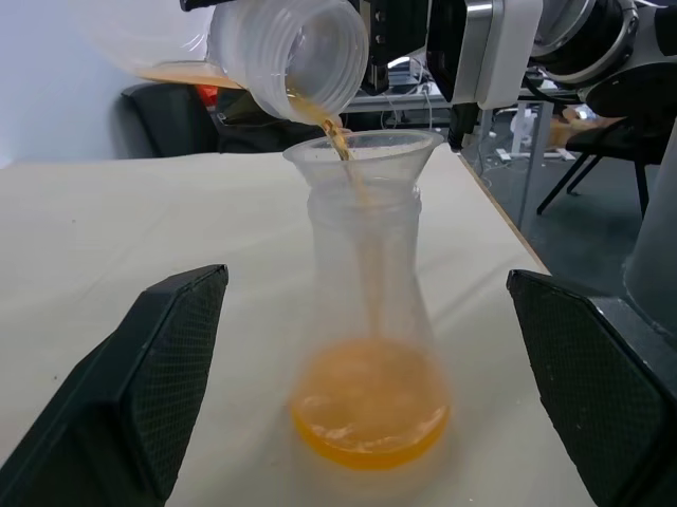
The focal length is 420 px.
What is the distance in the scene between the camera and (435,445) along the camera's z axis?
20.3 centimetres

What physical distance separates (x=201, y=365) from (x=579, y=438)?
0.231 feet

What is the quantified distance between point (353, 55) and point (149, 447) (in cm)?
13.1

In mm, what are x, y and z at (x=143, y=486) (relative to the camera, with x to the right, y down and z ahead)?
(-30, 35, 63)

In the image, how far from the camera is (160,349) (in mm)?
64

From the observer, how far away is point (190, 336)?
0.08 metres

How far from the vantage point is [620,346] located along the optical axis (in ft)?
0.21

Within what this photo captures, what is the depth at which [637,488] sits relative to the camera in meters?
0.06

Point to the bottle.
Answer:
[365, 276]

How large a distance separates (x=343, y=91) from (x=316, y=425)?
0.520 feet

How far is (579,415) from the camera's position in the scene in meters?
0.07

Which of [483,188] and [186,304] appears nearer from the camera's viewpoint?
[186,304]

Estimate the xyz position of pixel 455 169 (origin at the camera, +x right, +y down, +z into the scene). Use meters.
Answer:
(0.156, -0.116, 0.557)

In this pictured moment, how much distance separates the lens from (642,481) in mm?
61

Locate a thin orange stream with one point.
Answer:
(342,143)

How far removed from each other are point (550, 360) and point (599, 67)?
27.1 centimetres

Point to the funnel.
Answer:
(361, 151)

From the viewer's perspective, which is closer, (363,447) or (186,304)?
(186,304)

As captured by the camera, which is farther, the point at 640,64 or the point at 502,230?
the point at 502,230

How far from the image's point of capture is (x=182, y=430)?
72mm
